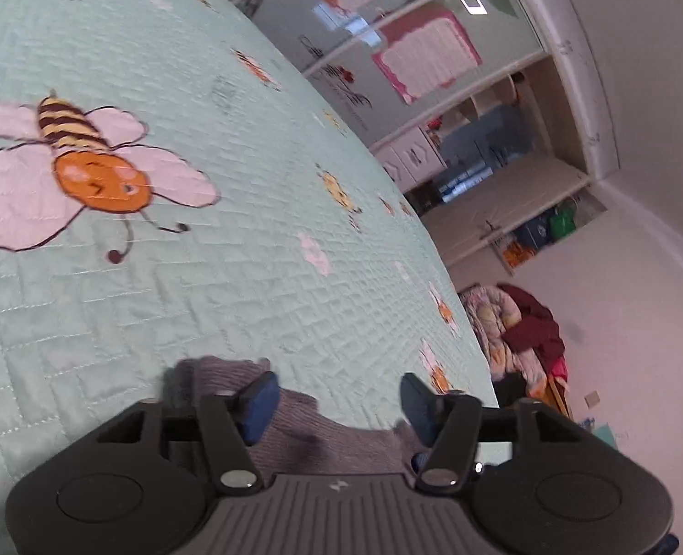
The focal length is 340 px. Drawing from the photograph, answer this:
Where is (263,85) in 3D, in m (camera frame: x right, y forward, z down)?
(-0.143, 0.556, -0.358)

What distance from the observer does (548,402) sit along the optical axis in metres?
1.285

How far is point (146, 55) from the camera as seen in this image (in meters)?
0.258

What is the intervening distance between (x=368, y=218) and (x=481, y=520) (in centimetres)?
64.3

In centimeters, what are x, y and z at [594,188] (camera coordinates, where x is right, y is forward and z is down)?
(222.5, 234.3, -82.5)

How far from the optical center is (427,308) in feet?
2.309

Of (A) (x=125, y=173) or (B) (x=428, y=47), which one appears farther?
(B) (x=428, y=47)

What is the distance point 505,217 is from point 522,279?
0.531 meters

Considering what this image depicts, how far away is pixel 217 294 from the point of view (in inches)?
7.75

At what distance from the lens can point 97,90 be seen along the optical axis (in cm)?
17.6

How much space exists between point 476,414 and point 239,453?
0.064 metres

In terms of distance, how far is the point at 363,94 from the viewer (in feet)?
6.319

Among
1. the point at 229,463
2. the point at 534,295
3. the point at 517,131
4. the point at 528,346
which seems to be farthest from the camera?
the point at 517,131

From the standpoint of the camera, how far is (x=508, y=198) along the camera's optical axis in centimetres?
268.1

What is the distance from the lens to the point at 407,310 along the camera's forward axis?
0.556 m

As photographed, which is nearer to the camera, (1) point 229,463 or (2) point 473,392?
(1) point 229,463

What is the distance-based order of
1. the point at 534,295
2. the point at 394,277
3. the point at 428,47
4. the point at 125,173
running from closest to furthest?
the point at 125,173 < the point at 394,277 < the point at 428,47 < the point at 534,295

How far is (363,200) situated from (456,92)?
5.752ft

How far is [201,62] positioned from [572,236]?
2781 millimetres

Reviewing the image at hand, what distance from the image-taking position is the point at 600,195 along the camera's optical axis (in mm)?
2261

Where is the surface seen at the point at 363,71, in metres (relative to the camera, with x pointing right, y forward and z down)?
(0.133, 1.829, -1.264)

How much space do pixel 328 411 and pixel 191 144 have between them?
0.240m

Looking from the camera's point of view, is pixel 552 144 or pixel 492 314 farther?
pixel 552 144
